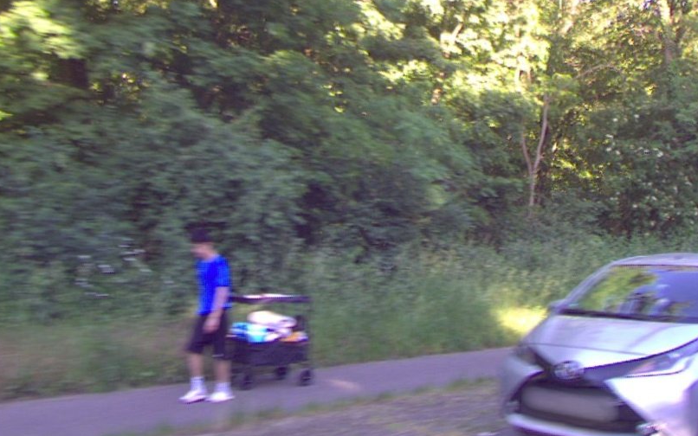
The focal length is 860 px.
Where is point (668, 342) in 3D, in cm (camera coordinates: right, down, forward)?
(216, 81, 597)

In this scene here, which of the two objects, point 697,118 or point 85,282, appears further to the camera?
point 697,118

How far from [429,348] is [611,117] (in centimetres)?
1599

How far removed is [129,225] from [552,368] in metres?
6.73

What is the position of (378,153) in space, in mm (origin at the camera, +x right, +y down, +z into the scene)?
(436, -966, 13434)

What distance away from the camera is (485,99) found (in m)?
21.8

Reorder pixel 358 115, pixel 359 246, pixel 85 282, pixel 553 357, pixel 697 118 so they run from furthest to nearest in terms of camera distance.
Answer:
pixel 697 118
pixel 358 115
pixel 359 246
pixel 85 282
pixel 553 357

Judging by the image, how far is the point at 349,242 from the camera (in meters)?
13.9

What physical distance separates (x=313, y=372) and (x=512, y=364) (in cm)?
365

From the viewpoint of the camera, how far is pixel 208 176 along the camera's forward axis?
11.4 meters

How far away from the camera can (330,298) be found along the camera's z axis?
11.6m

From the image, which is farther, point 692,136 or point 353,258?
point 692,136

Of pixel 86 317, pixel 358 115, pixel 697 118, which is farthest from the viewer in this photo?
pixel 697 118

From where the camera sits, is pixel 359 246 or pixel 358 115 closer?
pixel 359 246

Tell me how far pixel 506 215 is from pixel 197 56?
1075cm

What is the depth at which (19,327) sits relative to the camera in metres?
8.92

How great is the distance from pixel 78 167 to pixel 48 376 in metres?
4.80

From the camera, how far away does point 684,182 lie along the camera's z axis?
2425 cm

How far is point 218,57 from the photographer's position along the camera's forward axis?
1243 centimetres

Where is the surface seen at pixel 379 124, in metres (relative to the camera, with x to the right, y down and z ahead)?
(0.54, -1.66, 15.93)

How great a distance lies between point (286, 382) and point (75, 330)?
2.39 meters

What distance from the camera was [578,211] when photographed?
80.1ft

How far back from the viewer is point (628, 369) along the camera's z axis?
5.94 meters
